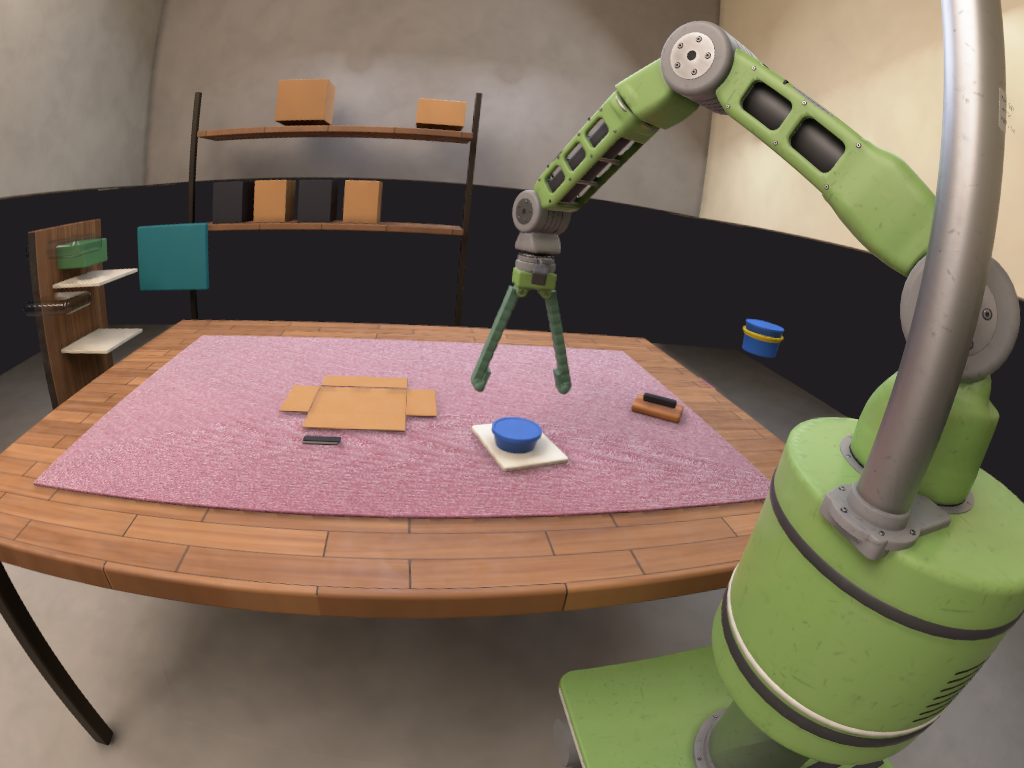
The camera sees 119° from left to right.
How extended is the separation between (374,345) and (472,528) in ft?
3.05

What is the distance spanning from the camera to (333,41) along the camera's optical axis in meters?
2.03

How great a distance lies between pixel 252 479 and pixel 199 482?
0.10 meters

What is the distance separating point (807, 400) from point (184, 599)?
446.7 cm

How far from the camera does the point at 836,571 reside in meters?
0.33

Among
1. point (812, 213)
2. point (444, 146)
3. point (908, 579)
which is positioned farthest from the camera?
point (444, 146)

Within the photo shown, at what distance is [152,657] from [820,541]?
1.63 meters

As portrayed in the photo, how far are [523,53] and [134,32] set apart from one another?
6.936 ft

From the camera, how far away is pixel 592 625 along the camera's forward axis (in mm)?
1462

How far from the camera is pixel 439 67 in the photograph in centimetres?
219.2

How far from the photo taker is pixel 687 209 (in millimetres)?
2715

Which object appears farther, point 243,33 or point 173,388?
point 243,33

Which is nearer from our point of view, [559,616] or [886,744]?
[886,744]

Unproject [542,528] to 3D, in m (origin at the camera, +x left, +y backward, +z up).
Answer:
(-0.049, -0.769, -0.232)

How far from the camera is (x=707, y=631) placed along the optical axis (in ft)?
4.72

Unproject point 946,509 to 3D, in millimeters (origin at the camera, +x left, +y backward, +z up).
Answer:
(-410, -327, -118)

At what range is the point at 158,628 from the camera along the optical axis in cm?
112.8

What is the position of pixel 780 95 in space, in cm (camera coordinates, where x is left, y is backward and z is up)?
(-30.1, -43.1, 32.4)

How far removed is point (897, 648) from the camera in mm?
276

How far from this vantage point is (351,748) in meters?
0.95

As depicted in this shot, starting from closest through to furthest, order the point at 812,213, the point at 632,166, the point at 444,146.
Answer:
the point at 812,213 < the point at 444,146 < the point at 632,166

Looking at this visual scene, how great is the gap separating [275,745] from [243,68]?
2.92 meters
